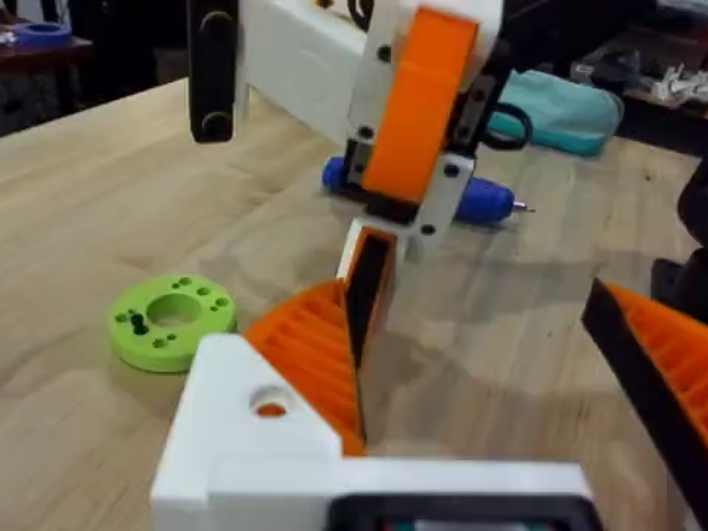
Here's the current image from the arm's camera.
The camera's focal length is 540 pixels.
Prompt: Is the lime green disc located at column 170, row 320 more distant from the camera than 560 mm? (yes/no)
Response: No

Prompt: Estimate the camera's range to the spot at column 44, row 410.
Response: 314 mm

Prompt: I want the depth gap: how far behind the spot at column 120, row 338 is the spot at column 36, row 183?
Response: 193 mm

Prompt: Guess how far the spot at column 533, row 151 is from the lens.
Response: 786 mm

